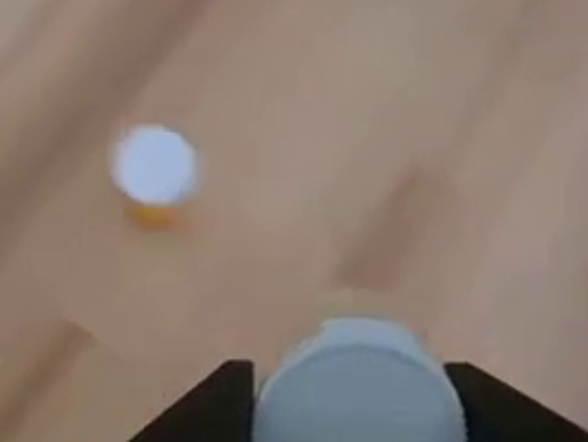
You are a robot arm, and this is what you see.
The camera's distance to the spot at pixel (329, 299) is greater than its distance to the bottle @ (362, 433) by 22.2 centimetres.
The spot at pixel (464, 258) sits 32.9 centimetres from the camera.
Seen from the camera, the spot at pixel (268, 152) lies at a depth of 31.7 centimetres.
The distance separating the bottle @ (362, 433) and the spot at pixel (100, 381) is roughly 22.0 centimetres.
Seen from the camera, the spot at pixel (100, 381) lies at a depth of 28.7 centimetres.
